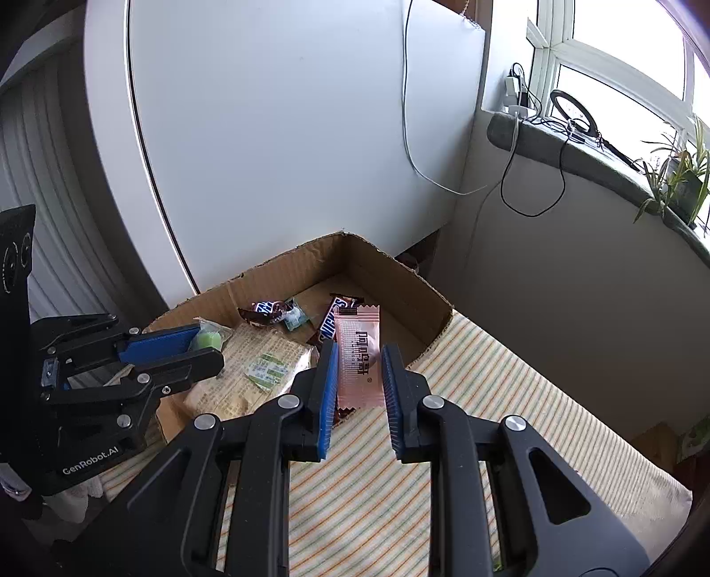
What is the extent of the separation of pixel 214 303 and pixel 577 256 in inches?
26.15

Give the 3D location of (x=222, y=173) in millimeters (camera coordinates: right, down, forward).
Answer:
(-133, -107, 235)

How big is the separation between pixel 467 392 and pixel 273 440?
0.231 m

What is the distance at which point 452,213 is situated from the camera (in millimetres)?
678

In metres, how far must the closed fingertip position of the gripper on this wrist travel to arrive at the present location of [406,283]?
0.157

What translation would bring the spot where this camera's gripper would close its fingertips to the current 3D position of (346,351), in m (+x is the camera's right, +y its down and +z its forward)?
(-0.006, -0.004, -0.006)

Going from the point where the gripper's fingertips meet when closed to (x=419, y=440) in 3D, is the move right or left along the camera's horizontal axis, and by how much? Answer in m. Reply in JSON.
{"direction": "right", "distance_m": 0.017}

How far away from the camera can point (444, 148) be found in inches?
19.18

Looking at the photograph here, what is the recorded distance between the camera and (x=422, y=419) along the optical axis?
0.245ft

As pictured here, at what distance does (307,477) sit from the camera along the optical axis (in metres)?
0.180

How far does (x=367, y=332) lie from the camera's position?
5.00 inches

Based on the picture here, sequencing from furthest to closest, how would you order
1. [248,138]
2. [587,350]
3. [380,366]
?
[587,350], [248,138], [380,366]

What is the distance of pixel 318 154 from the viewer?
30.6 cm

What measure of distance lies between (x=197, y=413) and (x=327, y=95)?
1.132 ft

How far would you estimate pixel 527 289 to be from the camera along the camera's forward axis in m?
0.587

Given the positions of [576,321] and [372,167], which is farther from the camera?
[576,321]

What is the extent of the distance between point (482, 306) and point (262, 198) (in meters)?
0.656

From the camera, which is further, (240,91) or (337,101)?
(337,101)

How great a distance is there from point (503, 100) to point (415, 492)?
2.608 feet

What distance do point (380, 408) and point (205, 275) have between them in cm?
23.7

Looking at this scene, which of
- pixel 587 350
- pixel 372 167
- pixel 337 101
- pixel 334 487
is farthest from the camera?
pixel 587 350

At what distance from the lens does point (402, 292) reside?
0.929 ft

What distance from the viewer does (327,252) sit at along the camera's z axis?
320 mm

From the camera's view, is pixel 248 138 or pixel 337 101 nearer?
pixel 248 138

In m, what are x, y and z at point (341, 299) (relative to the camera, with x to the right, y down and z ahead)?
(-0.015, 0.020, 0.286)

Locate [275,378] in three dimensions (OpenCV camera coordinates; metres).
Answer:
(-0.066, 0.080, 0.208)

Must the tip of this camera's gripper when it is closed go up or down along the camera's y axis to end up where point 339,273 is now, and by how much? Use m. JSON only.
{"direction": "up", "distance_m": 0.046}
